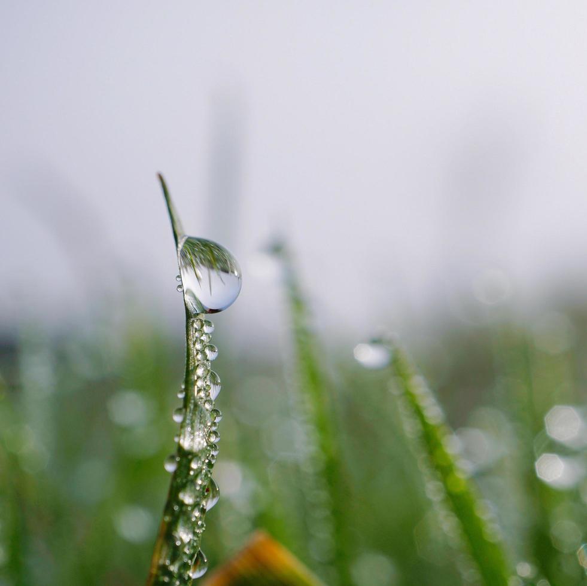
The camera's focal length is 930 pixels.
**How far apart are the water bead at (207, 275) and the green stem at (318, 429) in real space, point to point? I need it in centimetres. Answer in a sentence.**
The Euclidean distance from the water bead at (207, 275) to the green stem at (318, 429) measures 1.8 cm.

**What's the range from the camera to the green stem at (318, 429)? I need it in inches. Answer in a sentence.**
The green stem at (318, 429) lies at roughly 2.4 in from the camera.

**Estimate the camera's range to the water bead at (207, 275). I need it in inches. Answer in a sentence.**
Measured from the camera, the water bead at (207, 275) is 1.8 in away.

